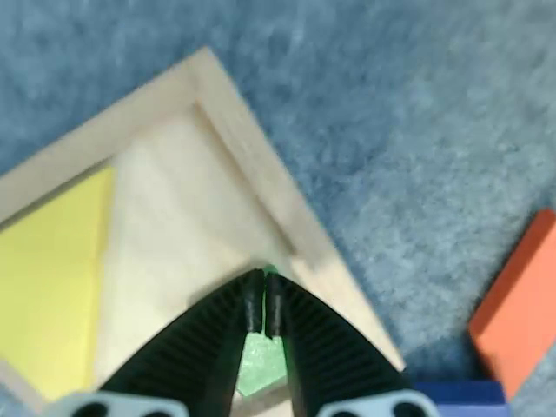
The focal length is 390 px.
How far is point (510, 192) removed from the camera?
12.2 centimetres

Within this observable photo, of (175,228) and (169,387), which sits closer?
(169,387)

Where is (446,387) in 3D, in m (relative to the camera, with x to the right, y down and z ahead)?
(0.053, 0.060, 0.133)

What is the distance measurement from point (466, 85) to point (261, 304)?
8.6 cm

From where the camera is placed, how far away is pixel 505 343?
0.129 meters

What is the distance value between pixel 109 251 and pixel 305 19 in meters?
0.089

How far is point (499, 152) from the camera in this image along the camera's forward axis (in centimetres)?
11.7

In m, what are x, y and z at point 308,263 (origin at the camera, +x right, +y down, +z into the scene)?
(0.007, 0.017, 0.123)

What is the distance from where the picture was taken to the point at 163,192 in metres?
0.117

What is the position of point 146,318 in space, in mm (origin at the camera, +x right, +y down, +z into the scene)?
(-47, 36, 131)

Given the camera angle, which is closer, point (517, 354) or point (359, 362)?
point (359, 362)

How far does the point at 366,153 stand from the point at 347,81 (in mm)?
21

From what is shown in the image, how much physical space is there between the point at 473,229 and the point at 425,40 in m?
0.060

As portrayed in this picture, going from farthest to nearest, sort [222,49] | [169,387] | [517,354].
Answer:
[517,354] > [222,49] > [169,387]

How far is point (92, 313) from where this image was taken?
128 mm

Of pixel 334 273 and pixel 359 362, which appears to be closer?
pixel 359 362

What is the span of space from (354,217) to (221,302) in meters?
0.048

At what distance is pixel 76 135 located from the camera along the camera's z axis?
107 mm

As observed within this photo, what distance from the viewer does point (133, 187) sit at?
0.379 ft

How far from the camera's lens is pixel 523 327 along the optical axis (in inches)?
4.99

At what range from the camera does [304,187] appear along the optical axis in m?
0.119

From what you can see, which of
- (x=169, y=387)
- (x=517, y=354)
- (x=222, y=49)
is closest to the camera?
(x=169, y=387)
